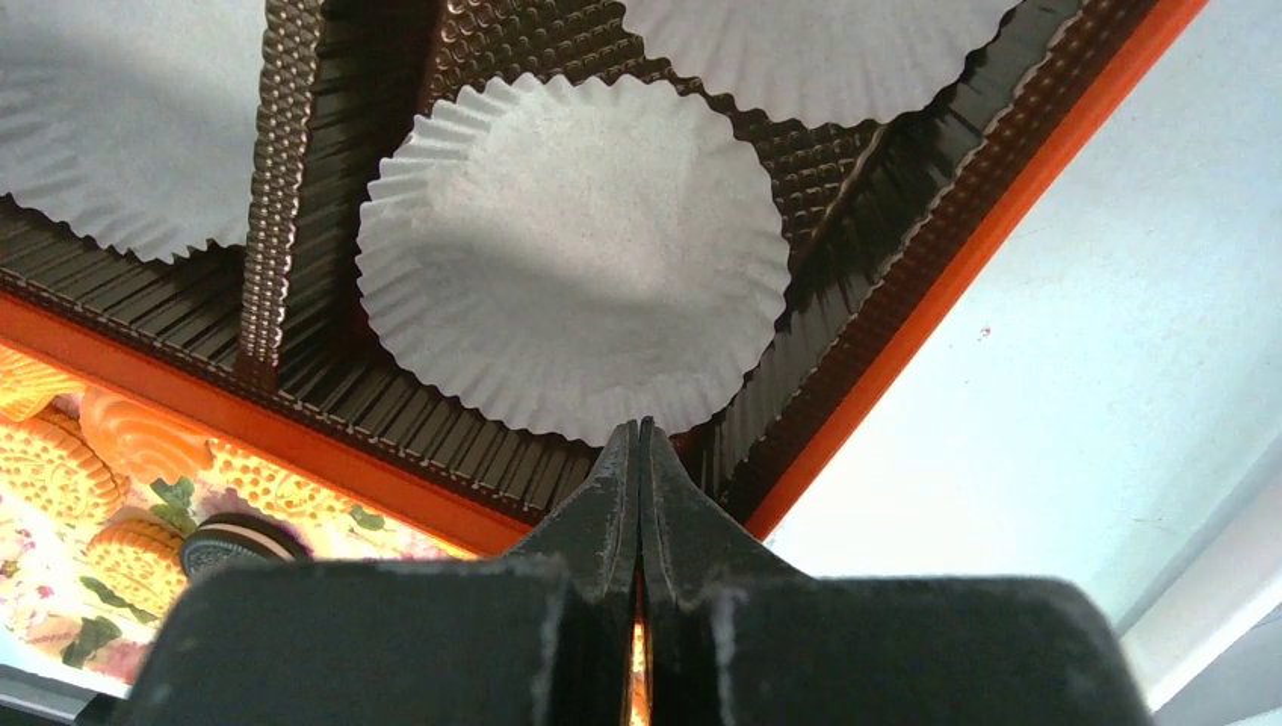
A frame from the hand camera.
Of the paper cup at [572, 260] and the orange cookie at [55, 472], the more distant from the viewpoint is the orange cookie.
To fit around the paper cup at [572, 260], the fingers should spread 9.4 centimetres.
